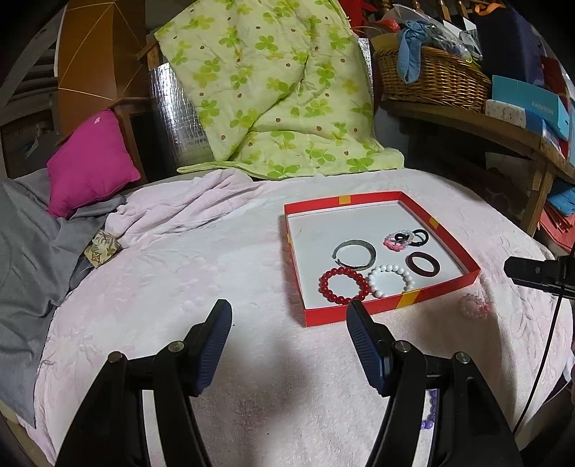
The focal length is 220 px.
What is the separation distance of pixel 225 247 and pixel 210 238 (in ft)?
0.200

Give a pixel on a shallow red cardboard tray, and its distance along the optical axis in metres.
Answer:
[383,304], 0.229 metres

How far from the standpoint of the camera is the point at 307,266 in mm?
321

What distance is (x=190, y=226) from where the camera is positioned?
0.524 metres

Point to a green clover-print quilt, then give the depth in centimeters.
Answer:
[280,86], 71.3 centimeters

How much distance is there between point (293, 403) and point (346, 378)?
5.9 centimetres

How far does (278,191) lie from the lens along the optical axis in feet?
1.940

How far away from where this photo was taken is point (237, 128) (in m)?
0.764

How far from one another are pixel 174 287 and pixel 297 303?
0.203 meters

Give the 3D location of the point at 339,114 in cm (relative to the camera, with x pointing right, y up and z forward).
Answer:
(21.6, 54.4, 77.6)

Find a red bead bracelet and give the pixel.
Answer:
[343,286]

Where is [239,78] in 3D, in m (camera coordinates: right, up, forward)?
(-0.193, 0.677, 0.682)

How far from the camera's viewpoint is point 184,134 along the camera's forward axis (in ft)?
2.804

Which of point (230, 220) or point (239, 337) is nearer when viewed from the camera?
point (239, 337)

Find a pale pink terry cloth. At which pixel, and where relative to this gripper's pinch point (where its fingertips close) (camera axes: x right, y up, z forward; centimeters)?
(201, 273), offset (-14.2, -1.0, 21.5)

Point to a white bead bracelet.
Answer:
[390,281]

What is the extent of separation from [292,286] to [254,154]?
0.654 meters

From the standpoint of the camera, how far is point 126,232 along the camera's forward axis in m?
0.508

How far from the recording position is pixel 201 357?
0.073m

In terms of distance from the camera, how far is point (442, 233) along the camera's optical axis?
31.7 cm

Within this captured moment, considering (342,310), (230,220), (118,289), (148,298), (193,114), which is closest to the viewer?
(342,310)

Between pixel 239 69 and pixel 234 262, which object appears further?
pixel 239 69
